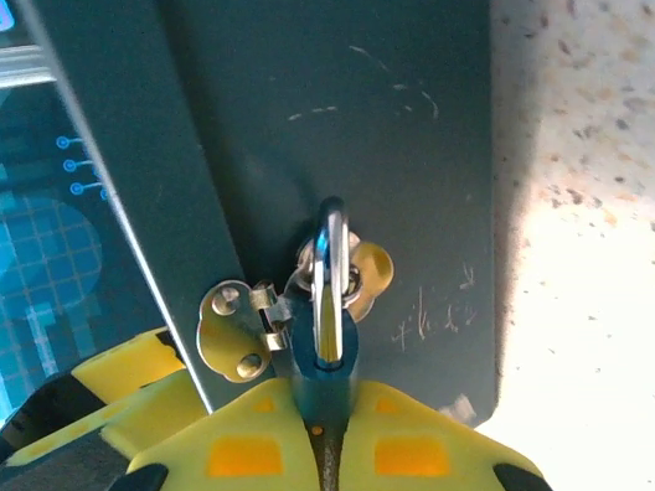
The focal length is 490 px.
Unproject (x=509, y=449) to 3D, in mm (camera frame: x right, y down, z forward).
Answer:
(25, 28, 67)

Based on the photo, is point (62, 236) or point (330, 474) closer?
point (330, 474)

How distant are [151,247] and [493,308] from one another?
9.0 cm

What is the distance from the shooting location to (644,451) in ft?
0.357

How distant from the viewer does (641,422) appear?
107 millimetres

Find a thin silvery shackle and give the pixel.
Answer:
[329, 243]

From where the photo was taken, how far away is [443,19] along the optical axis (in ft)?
0.264

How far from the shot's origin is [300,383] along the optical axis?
74 mm

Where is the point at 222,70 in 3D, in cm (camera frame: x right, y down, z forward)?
(-1.5, -2.6, 7.0)

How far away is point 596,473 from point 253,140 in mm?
118

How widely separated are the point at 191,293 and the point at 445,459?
0.050 m

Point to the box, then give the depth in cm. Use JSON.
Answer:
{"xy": [333, 88], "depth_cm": 7.9}

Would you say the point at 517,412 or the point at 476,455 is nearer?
the point at 476,455

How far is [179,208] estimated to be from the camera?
3.07 inches

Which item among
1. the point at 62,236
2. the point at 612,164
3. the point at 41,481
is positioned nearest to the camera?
the point at 612,164

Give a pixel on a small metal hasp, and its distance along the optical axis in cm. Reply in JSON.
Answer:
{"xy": [231, 326], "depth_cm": 9.3}

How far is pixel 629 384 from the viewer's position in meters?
0.107

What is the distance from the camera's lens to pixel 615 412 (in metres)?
0.113

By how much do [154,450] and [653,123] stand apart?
0.324 ft

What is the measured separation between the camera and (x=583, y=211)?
105 millimetres
